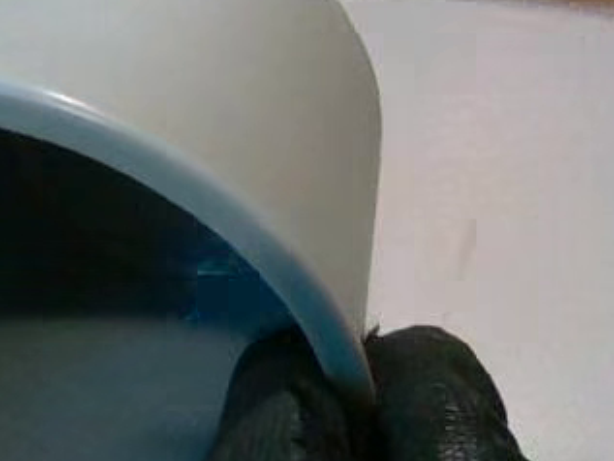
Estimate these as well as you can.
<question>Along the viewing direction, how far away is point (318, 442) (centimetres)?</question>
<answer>6.6</answer>
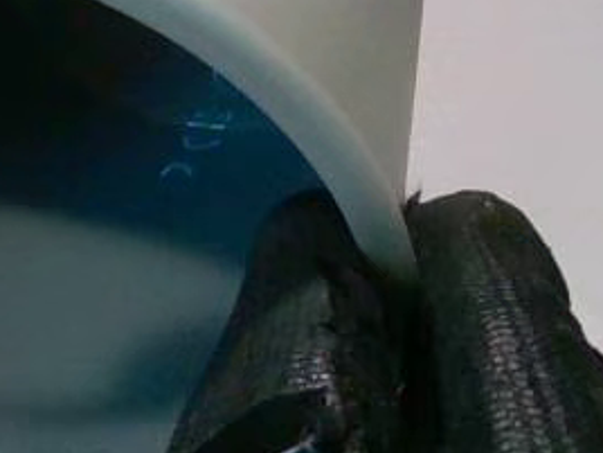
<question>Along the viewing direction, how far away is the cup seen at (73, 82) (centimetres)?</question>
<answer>14.7</answer>
